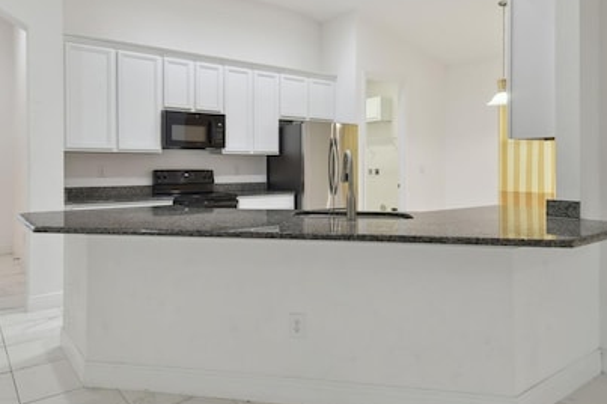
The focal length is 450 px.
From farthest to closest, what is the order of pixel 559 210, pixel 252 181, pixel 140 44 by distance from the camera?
pixel 252 181 > pixel 140 44 > pixel 559 210

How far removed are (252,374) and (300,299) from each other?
0.43 metres

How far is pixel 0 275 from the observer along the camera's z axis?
4385 millimetres

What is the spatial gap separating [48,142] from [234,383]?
2435 mm

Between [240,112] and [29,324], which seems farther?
[240,112]

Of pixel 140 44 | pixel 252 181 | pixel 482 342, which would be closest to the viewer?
pixel 482 342

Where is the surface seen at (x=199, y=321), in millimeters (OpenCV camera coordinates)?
(-509, 572, 2153)

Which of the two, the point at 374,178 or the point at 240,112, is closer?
the point at 240,112

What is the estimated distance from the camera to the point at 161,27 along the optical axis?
452 cm

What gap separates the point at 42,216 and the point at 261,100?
10.7 feet

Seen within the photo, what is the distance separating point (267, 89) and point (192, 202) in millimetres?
1640

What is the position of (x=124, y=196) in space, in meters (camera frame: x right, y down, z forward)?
(-1.85, -0.06, 4.41)

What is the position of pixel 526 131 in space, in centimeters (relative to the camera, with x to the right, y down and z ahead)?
(126, -41, 271)

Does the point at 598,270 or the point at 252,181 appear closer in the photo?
the point at 598,270

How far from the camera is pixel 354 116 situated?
5.57 meters

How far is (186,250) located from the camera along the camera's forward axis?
2.12 metres

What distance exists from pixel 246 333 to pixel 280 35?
4374 mm

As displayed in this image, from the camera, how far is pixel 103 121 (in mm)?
3835

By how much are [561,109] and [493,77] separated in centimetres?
467

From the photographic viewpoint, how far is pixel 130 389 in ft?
7.17

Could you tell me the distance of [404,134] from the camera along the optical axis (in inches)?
254

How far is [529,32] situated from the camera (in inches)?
105

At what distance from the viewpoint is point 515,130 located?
2.75 m
